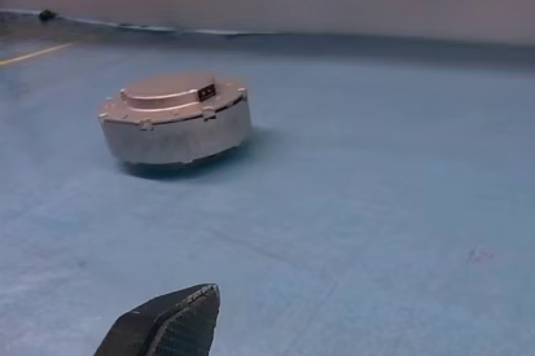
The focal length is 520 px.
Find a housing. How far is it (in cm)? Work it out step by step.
Position in the image: (175, 123)
Endpoints: (103, 130), (249, 108)
Span in the image = √((249 - 103)² + (130 - 108)²) = 148 px
Real span ≈ 9.3 cm
Depth = focal length · real span / span in the image = 520 · 9.3 / 148 = 32.7 cm
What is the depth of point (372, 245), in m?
0.246
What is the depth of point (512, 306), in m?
0.204
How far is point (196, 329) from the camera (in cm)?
9.1
